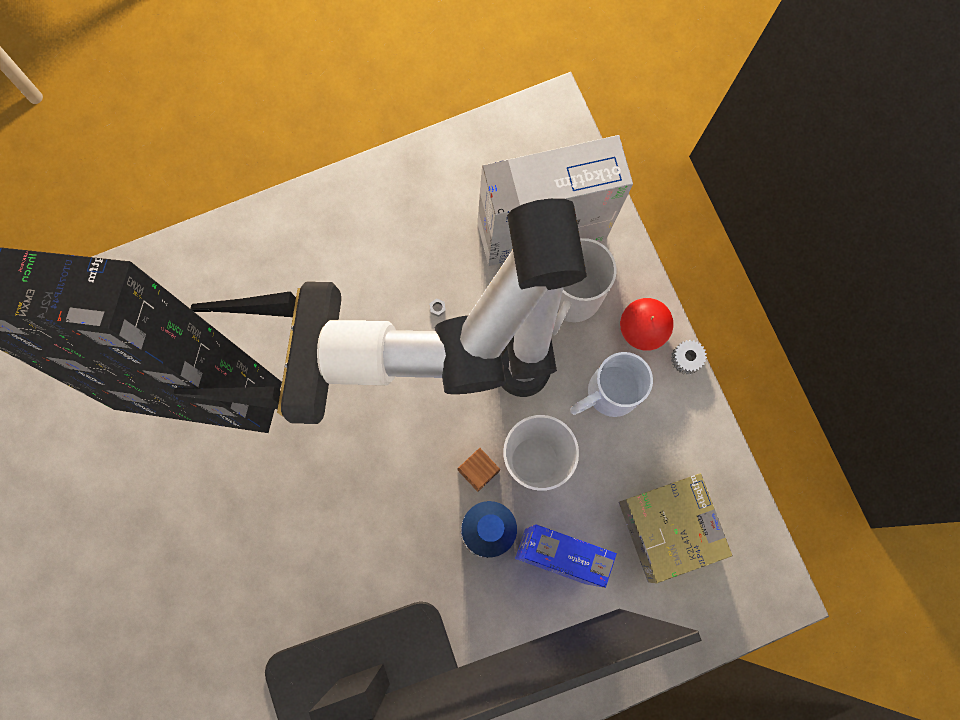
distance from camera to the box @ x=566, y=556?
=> 110.3 centimetres.
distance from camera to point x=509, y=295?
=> 79.0 centimetres.
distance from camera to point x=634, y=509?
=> 122.2 centimetres.
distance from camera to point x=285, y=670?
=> 122.1 centimetres.
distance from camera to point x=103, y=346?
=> 82.4 centimetres.
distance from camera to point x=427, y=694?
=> 100.2 centimetres.
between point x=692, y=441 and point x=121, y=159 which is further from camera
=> Point x=121, y=159.
